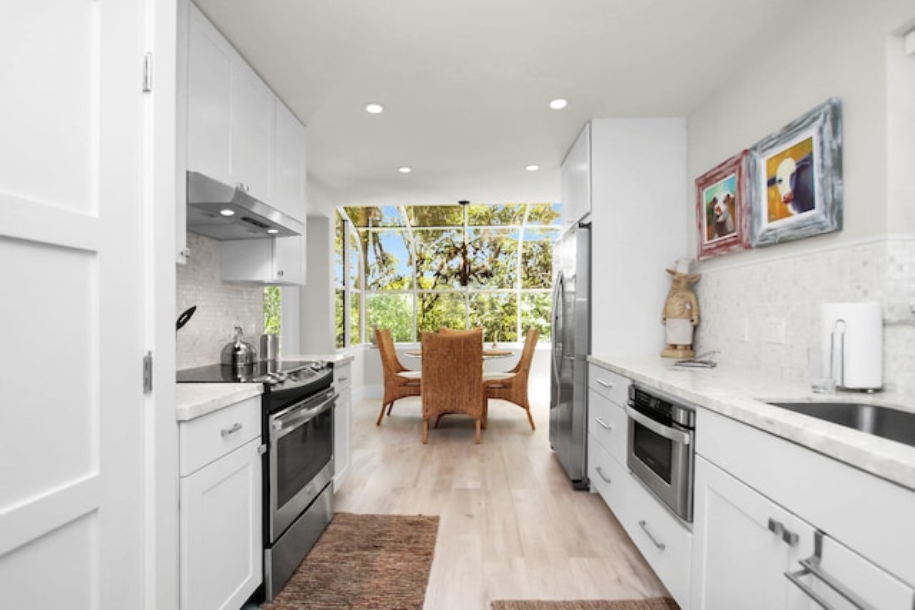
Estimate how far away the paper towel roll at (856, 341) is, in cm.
146.6
